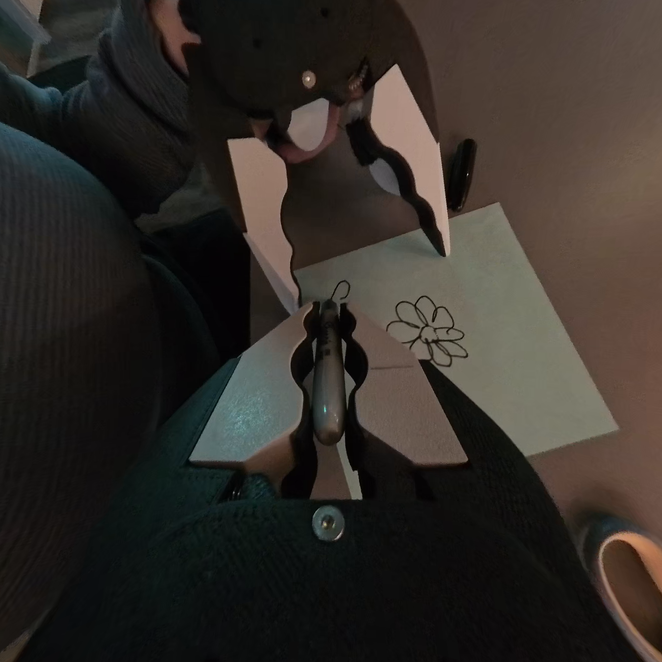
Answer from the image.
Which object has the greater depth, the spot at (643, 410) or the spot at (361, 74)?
spot at (643, 410)

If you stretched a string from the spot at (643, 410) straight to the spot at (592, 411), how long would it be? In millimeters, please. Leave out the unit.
27

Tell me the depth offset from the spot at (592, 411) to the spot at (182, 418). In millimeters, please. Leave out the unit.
-85

